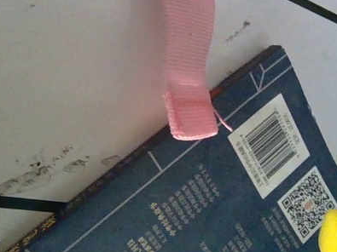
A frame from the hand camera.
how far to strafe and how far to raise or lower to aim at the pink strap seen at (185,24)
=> 0.012 m right, 0.043 m up
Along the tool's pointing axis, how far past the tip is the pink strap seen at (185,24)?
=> approximately 0.055 m
